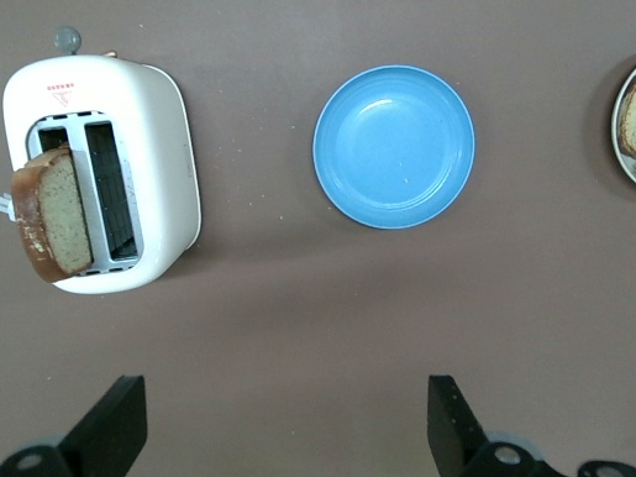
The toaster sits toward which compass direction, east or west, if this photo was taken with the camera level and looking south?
East.
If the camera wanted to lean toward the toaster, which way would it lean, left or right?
Left.
